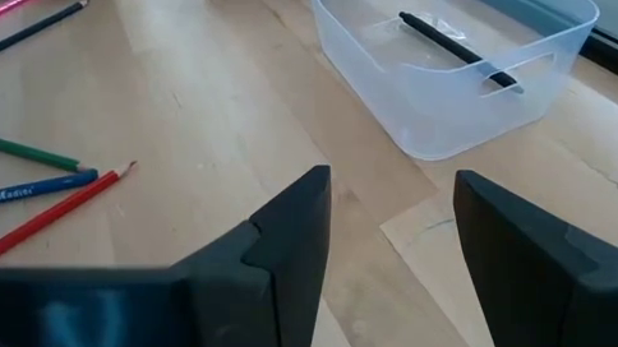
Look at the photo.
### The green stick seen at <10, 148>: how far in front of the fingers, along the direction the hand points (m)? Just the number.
0.18

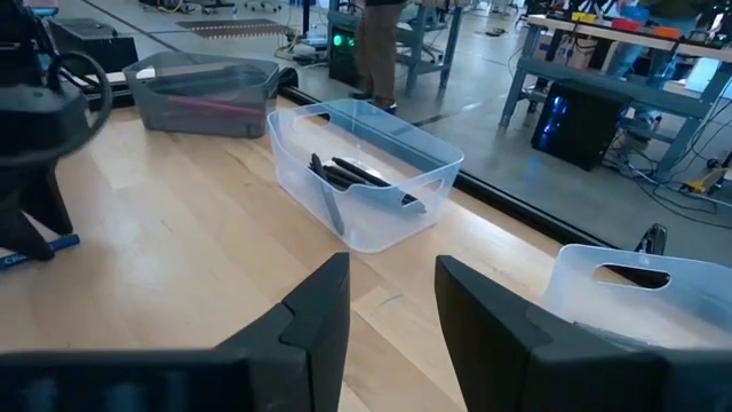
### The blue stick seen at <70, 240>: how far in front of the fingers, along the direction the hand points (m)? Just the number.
0.20

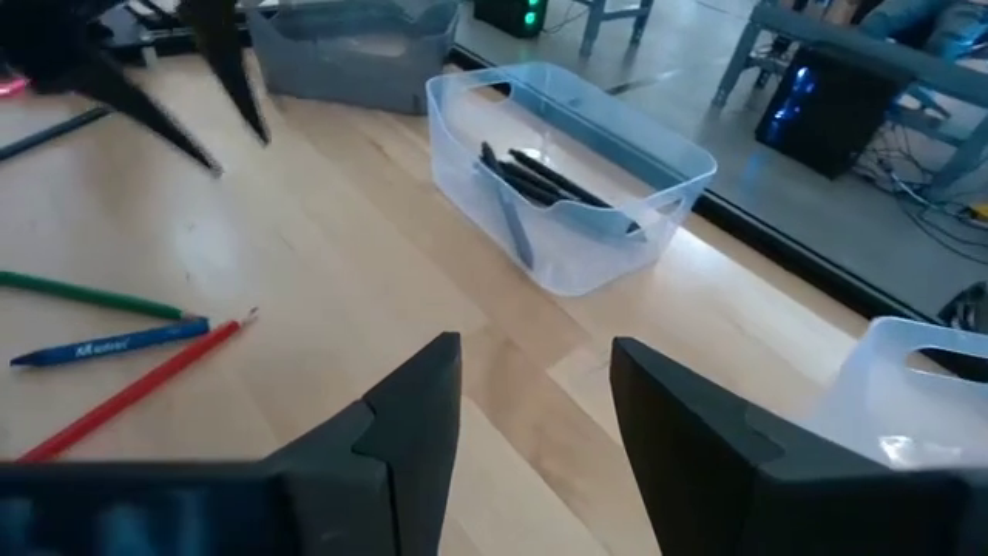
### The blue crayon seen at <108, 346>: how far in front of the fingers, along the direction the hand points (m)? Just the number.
0.14

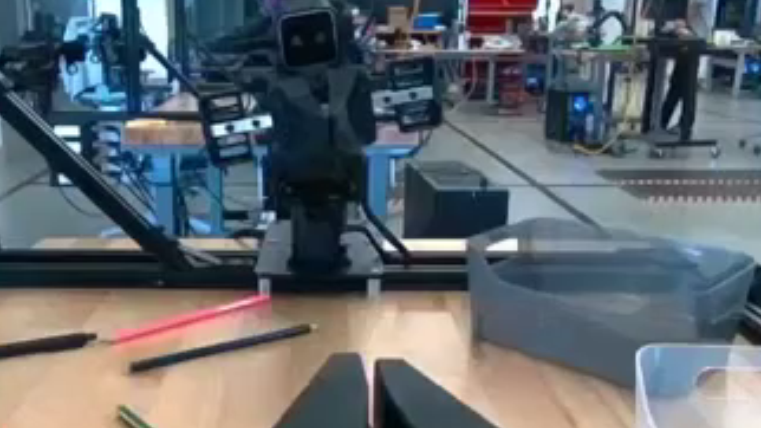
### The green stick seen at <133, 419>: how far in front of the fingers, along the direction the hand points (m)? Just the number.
0.35

